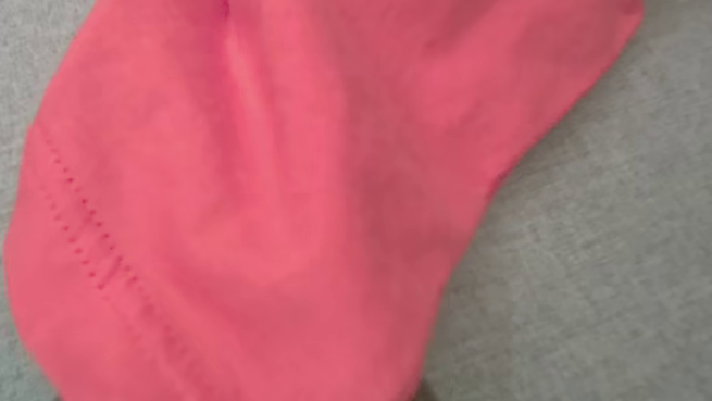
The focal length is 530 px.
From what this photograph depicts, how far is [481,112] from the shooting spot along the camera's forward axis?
0.129m

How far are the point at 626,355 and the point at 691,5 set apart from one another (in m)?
0.107

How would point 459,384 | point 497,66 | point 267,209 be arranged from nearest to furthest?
point 267,209, point 459,384, point 497,66

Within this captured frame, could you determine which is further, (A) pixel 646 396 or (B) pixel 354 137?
(A) pixel 646 396

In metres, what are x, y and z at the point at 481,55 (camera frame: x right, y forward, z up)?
(0.029, 0.132, 0.034)

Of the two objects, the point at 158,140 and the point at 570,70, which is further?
the point at 570,70

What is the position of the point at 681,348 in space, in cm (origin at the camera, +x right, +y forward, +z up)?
(6.5, 12.3, -3.0)

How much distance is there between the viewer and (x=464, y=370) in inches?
4.42

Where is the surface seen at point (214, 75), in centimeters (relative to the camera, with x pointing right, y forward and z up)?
(-2.7, 10.1, 2.5)

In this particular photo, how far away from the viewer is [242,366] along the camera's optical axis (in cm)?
7.0

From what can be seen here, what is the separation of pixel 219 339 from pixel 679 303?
0.102m

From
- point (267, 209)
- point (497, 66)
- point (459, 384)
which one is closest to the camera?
point (267, 209)

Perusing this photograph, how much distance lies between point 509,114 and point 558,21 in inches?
1.12

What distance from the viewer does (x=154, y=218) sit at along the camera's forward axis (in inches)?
3.18

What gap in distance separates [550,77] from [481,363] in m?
0.070

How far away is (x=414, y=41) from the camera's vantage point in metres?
0.129

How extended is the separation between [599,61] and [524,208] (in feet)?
0.151

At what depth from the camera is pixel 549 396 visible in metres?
0.114

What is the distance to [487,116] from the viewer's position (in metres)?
0.129

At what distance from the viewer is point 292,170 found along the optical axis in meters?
0.087

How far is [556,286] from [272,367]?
74 millimetres

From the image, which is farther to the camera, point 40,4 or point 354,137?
point 40,4

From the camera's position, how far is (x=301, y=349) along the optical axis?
7.3 cm
